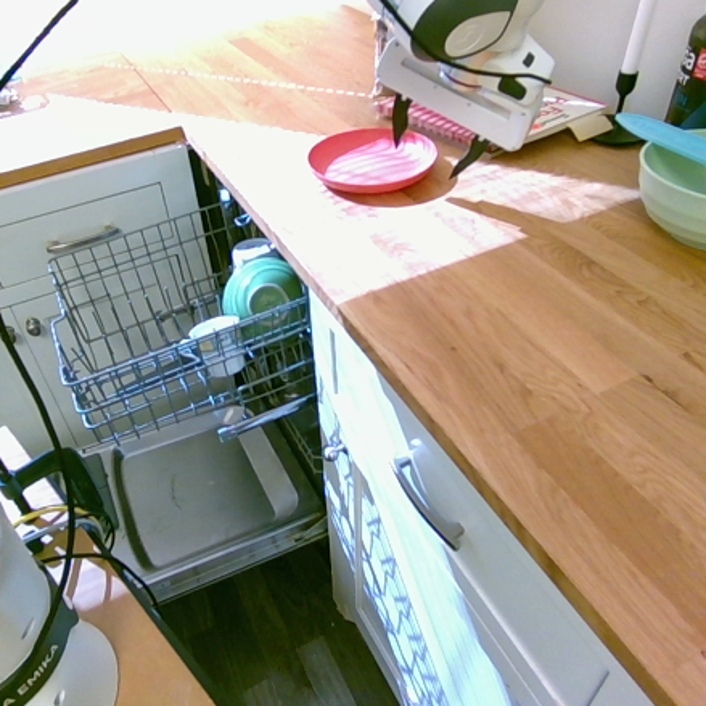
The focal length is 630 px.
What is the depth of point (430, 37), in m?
0.57
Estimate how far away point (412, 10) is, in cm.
56.1
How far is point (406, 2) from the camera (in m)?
0.56
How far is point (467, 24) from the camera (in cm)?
56.7
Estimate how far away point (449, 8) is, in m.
0.55
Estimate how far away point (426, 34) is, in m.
0.57
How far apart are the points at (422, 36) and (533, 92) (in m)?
0.17
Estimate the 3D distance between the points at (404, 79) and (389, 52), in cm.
3.7
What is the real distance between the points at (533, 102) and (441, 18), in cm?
19.1
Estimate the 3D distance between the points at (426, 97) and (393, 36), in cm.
8.3
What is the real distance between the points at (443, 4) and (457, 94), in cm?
19.8
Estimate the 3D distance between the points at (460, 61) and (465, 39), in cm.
9.2
